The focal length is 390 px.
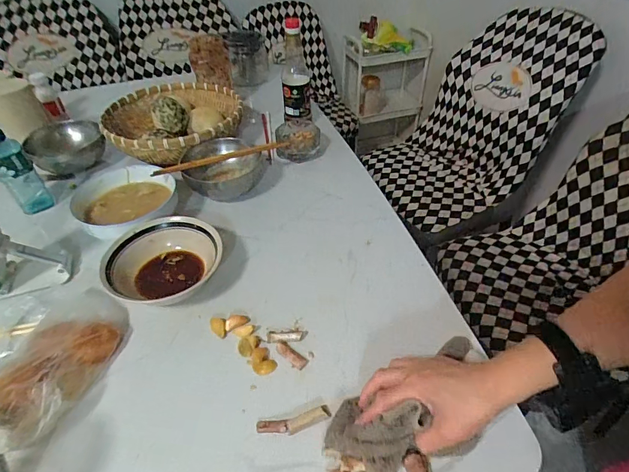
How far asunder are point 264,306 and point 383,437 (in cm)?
24.6

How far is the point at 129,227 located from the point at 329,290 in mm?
330

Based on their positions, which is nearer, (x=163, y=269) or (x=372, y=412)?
(x=372, y=412)

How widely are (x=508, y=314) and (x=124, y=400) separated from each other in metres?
0.78

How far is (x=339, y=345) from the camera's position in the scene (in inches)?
20.71

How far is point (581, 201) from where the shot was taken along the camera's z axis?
0.94 metres

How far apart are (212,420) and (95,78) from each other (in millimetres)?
1426

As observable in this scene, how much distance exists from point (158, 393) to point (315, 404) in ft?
0.63

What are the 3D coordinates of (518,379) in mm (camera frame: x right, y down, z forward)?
(187, 131, 357)

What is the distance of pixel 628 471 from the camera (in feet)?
1.66

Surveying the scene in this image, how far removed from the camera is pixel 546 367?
34.8cm

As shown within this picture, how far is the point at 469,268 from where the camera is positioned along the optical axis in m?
0.99

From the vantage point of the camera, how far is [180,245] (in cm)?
62.3

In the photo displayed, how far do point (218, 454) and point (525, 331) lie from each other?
27.14 inches

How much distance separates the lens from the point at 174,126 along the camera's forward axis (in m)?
0.85

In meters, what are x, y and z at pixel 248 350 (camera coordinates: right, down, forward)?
(-0.088, 0.151, 0.517)

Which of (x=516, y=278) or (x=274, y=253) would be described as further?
(x=516, y=278)

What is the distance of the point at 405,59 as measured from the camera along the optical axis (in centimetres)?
179.4

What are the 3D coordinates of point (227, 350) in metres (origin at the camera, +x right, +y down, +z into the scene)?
(-0.115, 0.152, 0.518)

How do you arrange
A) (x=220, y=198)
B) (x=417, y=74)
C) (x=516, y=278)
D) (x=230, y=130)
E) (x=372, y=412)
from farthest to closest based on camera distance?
(x=417, y=74) → (x=516, y=278) → (x=230, y=130) → (x=220, y=198) → (x=372, y=412)

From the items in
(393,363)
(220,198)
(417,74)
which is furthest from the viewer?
(417,74)

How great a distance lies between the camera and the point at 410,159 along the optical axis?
136.8 centimetres

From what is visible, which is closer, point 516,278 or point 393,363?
point 393,363
